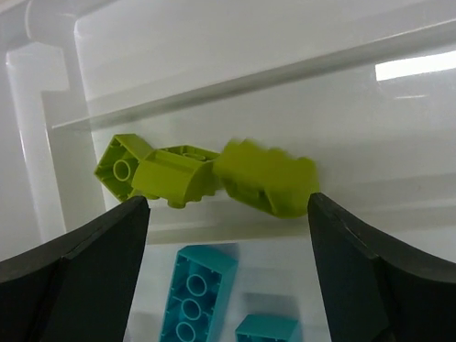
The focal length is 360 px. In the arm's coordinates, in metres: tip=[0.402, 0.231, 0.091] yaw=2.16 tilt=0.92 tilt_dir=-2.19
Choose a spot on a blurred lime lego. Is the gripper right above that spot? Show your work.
Blurred lime lego: pixel (266, 176)
Going straight down, the gripper lands at: (255, 193)
Gap right in the picture ≈ 0.005 m
Gap up in the picture ≈ 0.009 m
Picture right, in the arm's axes = (cos(yaw), sin(yaw)) = (cos(2.16), sin(2.16)) = (-0.556, 0.831)
Picture up, in the arm's axes = (-sin(yaw), cos(yaw)) = (-0.831, -0.556)
Move = gap right · picture right + gap up · picture up = 0.005 · (-0.556, 0.831) + 0.009 · (-0.831, -0.556) = (-0.010, -0.001) m
Target = tip + move = (0.402, 0.231) + (-0.010, -0.001) = (0.392, 0.230) m
Length of the move = √((-0.010)² + (-0.001)²) = 0.010 m
Lined up (within 0.02 m)? 0.010 < 0.02, so yes
